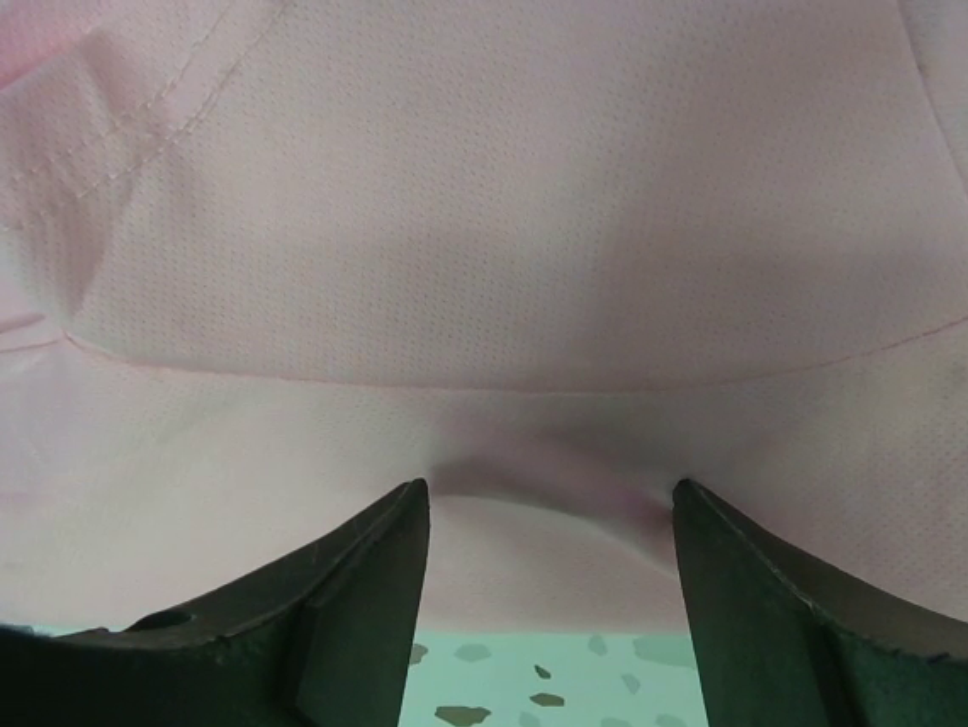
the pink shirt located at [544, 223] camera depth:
5.0 inches
